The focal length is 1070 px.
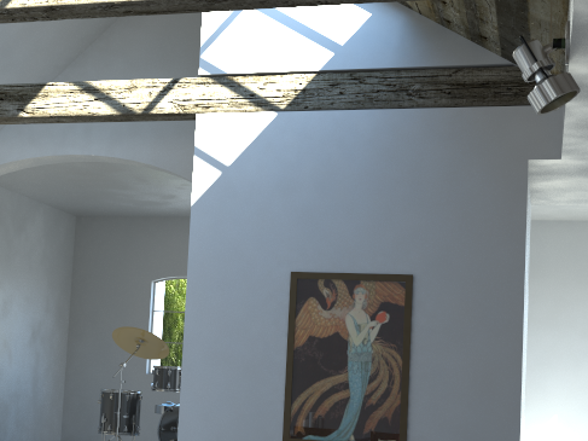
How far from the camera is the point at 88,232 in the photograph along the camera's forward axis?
13882 mm

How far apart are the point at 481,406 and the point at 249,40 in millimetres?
2673

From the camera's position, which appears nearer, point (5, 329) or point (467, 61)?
point (467, 61)

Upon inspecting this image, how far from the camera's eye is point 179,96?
6934mm

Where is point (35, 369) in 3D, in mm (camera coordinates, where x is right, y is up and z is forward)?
(-3157, -1814, 12813)

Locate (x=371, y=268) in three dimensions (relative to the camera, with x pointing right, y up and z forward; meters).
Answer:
(0.46, -0.29, 6.47)

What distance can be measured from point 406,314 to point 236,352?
3.49 feet

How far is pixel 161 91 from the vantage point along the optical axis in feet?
22.9

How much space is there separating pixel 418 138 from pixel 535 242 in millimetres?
6469

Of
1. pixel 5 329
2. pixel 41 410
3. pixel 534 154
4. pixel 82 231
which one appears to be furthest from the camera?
pixel 82 231

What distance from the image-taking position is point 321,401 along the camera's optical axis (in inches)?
252

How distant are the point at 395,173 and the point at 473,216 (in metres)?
0.53

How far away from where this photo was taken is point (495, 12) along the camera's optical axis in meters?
5.77

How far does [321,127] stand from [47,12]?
212 centimetres

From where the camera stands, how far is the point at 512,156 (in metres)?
6.39

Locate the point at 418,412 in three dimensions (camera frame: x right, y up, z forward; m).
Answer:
(0.72, -1.12, 6.27)

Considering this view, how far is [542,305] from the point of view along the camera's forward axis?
1250cm

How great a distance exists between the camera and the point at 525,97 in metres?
6.45

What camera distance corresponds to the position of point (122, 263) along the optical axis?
540 inches

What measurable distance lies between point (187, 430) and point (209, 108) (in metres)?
2.05

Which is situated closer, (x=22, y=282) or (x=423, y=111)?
(x=423, y=111)

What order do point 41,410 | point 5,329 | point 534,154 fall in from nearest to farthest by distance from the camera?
point 534,154 → point 5,329 → point 41,410

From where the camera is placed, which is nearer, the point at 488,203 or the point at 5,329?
the point at 488,203
